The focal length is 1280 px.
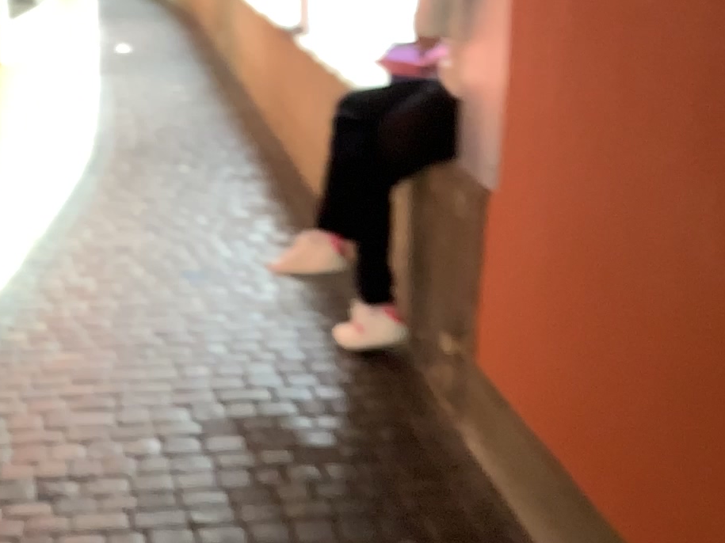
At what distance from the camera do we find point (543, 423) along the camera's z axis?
285cm

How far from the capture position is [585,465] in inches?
102

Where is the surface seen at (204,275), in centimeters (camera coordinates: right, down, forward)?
(-57, 2, 461)

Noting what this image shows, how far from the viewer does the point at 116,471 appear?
3039 millimetres

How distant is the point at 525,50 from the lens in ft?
9.53

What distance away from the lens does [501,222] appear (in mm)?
3076

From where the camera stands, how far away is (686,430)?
7.02 ft

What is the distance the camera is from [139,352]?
382cm

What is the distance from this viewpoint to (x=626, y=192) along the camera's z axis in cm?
233

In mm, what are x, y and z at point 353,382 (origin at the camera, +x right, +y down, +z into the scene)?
(-28, 312, 3635)

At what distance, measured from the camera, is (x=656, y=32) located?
2.20m
